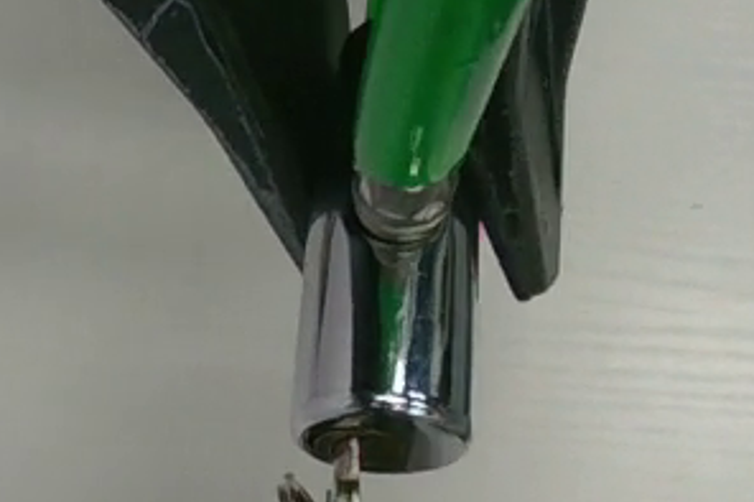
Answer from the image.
Would the chrome cylinder at pixel (388, 291) go between two walls 0.89 cm apart?
no

